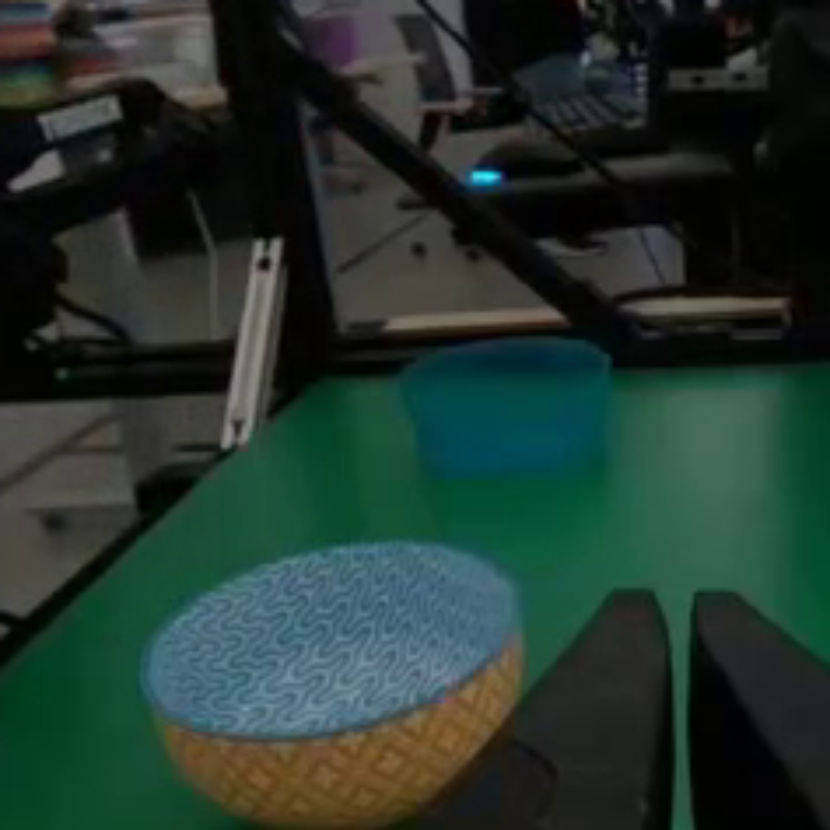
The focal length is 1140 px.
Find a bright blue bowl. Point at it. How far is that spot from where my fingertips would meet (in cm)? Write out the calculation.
Where the fingertips would meet: pixel (672, 638), depth: about 10.9 cm
Bright blue bowl: pixel (506, 400), depth: about 61.6 cm
Ahead = object depth - fingertip depth = 61.6 - 10.9 = 50.7 cm
Right of the fingertips: about -4.1 cm
Down from the fingertips: about -4.2 cm
Straight-line distance = sqrt(ahead^2 + right^2 + down^2) = sqrt(50.7^2 + (-4.1)^2 + (-4.2)^2) = 51.0 cm
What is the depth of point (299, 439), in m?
0.72
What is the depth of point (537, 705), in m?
0.08
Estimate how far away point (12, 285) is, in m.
0.79
